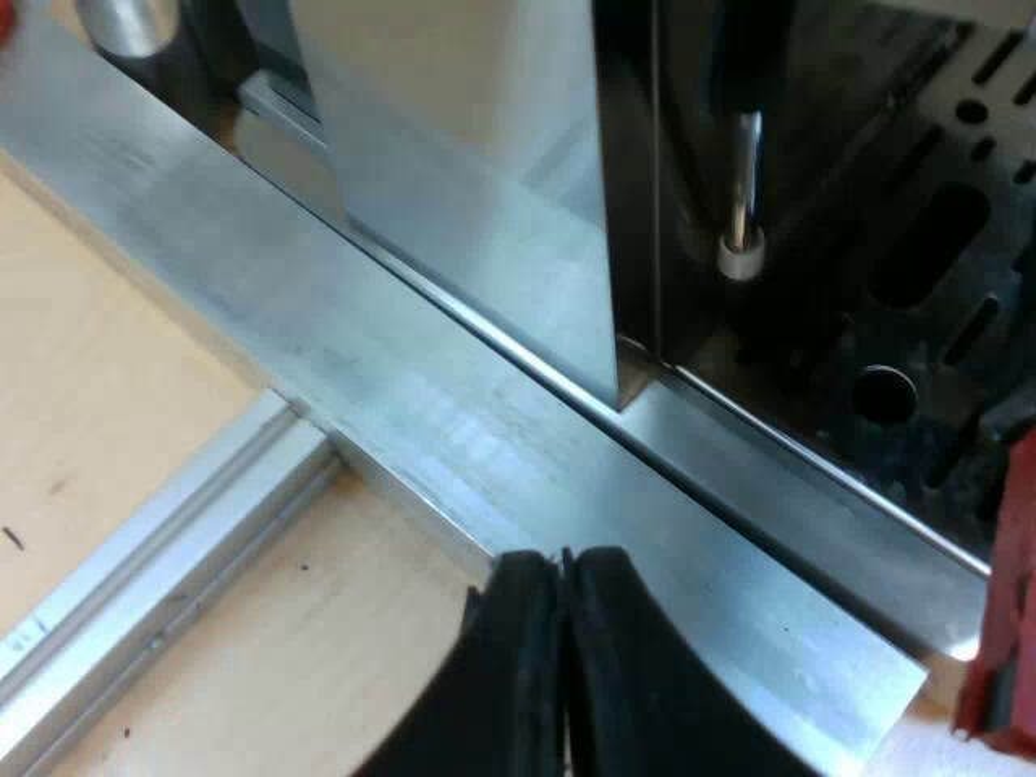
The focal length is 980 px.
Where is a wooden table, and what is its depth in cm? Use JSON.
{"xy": [112, 373], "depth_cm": 36.5}
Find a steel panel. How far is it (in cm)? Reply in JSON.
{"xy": [488, 177], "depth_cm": 24.5}
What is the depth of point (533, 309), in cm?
28.5
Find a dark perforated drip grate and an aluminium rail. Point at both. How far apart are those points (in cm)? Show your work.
Dark perforated drip grate: at (923, 292), depth ≈ 30.3 cm
Aluminium rail: at (162, 560), depth ≈ 30.7 cm
Difference in the image plane ≈ 24.9 cm
Depth difference = 30.7 - 30.3 = 0.4 cm
Straight-line distance = √(difference in the image plane² + depth difference²) = √(24.9² + 0.4²) = 24.9 cm
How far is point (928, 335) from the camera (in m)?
0.295
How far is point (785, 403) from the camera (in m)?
0.288
